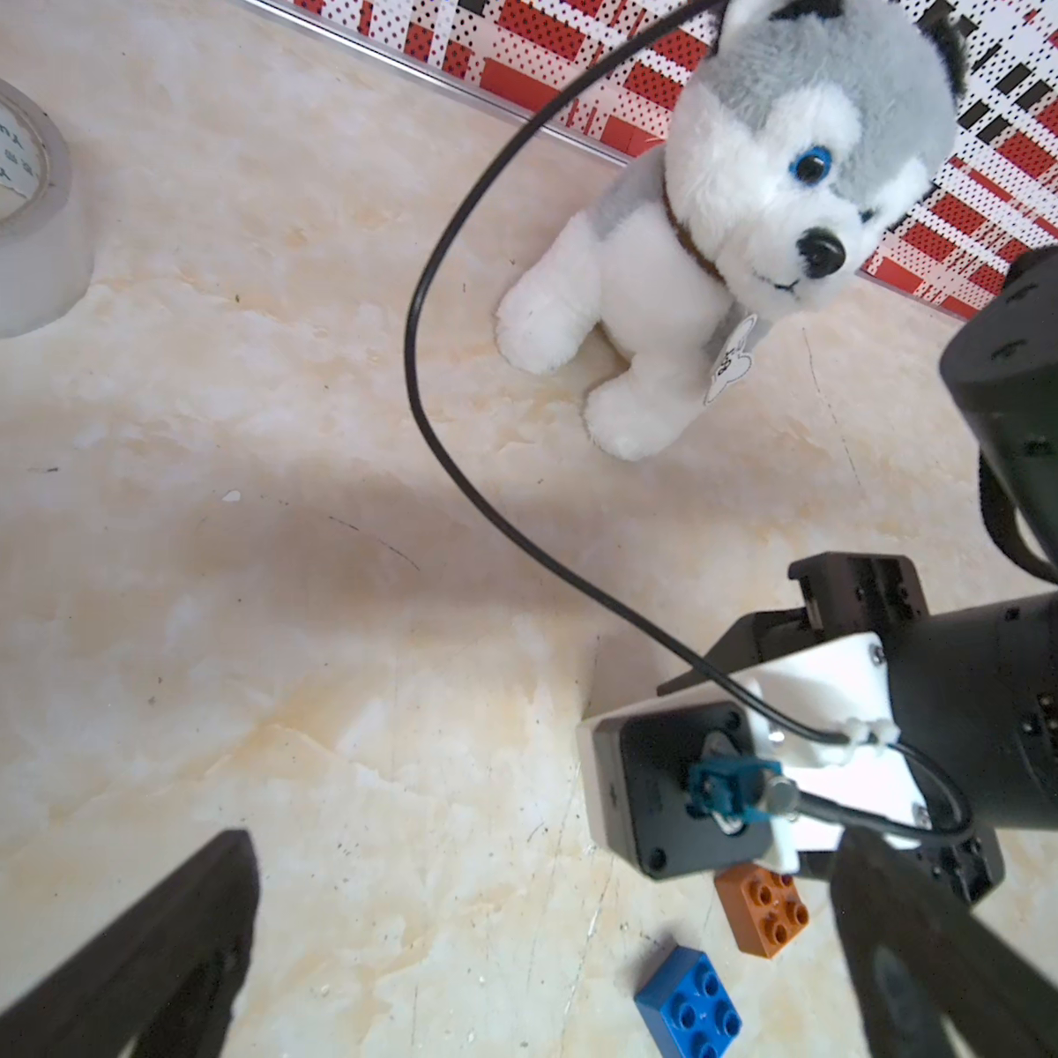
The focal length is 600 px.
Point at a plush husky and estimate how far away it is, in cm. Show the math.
Location: (738, 212)
Endpoints: (660, 146), (843, 287)
Apparent span = sqrt((843 - 660)**2 + (287 - 146)**2) = 231 px
True span ~ 9.9 cm
Depth = focal length * true span / apparent span = 600 * 9.9 / 231 = 25.7 cm
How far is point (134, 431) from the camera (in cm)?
25.3
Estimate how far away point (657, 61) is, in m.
0.484
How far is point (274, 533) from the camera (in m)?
0.263
